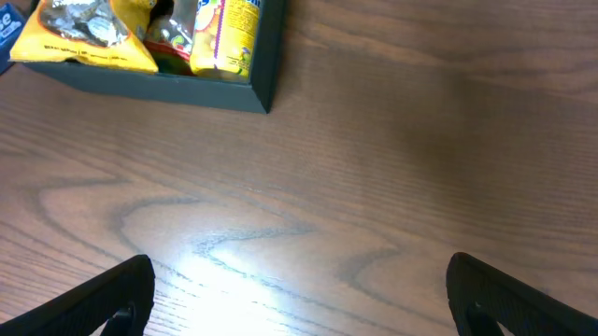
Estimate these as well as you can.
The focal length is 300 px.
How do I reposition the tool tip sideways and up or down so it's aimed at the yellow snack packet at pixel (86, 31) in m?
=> Left by 0.169 m, up by 0.070 m.
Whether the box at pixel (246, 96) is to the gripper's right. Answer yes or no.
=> No.
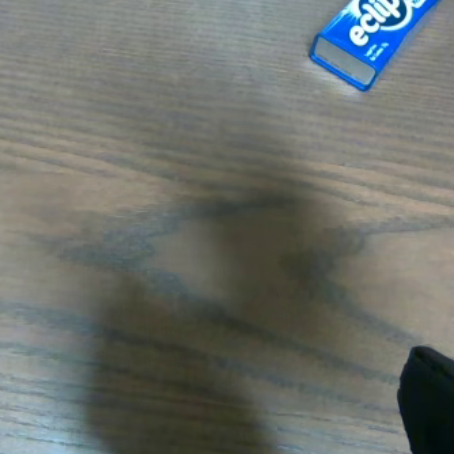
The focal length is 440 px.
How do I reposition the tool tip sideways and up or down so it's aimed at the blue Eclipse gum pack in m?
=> Right by 0.083 m, up by 0.050 m.
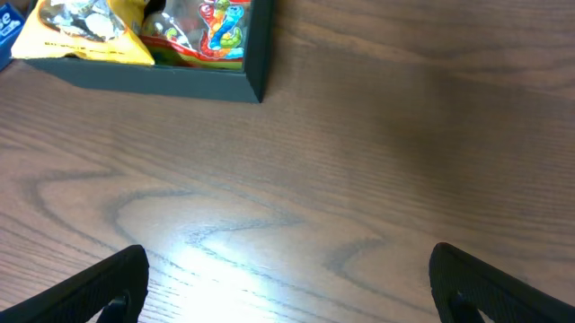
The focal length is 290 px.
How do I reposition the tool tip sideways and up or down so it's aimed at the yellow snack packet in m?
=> Left by 0.168 m, up by 0.071 m.
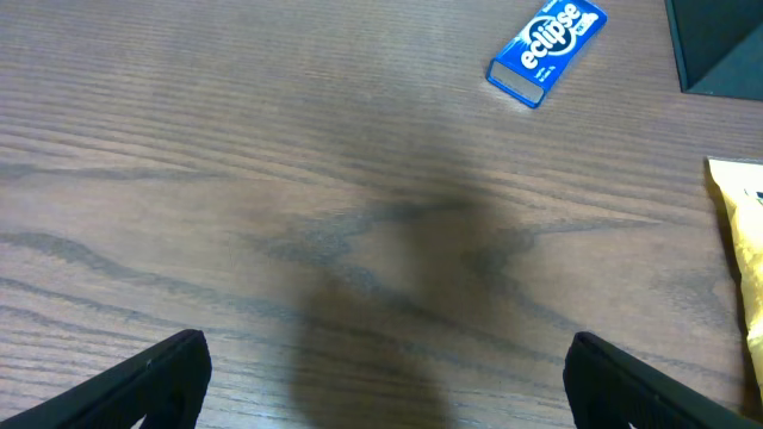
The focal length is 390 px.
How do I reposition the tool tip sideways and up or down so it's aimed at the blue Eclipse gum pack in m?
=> Right by 0.083 m, up by 0.050 m.
